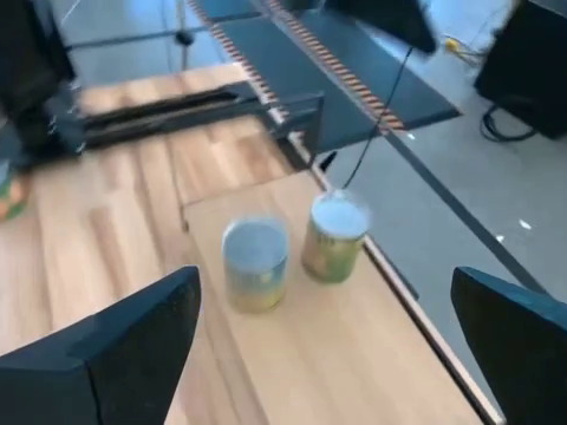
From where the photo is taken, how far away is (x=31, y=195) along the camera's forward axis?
23.37 inches

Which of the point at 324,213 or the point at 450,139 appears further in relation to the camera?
the point at 450,139

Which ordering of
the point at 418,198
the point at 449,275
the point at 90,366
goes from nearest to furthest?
the point at 90,366 → the point at 449,275 → the point at 418,198

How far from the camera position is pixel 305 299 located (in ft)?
1.51

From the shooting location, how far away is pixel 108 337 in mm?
66

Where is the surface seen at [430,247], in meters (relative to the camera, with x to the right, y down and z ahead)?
(0.630, 0.149, 1.632)

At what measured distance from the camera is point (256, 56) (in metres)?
2.49

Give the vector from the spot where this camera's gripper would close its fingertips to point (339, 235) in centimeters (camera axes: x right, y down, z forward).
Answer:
(4.5, 0.5, 29.7)

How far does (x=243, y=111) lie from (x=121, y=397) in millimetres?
717

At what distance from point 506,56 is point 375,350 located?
2.32m

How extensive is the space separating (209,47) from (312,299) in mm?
2423

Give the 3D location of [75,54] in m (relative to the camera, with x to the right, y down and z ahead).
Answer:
(-1.252, -0.949, 2.361)

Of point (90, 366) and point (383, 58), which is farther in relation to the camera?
point (383, 58)

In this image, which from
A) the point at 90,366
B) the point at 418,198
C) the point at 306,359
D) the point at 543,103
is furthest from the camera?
the point at 543,103

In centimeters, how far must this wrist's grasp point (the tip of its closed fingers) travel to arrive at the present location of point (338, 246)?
31.1

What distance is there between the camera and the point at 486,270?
5.165 feet

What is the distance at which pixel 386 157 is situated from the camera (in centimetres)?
197.4

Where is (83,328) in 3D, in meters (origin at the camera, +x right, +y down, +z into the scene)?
(-0.036, 0.021, 0.070)

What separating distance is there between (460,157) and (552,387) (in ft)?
7.07

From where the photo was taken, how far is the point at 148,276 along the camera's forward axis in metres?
0.52

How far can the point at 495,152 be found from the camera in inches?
80.90

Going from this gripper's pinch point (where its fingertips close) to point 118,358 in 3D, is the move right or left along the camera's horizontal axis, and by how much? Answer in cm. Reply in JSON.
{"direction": "left", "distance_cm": 4.2}

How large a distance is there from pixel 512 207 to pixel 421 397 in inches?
67.60

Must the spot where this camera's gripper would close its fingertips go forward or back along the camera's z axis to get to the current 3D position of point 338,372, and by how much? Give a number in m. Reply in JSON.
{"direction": "forward", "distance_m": 0.301}

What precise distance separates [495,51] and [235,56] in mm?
1557

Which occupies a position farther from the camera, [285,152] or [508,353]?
[285,152]

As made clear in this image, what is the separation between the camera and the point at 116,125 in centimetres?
69.6
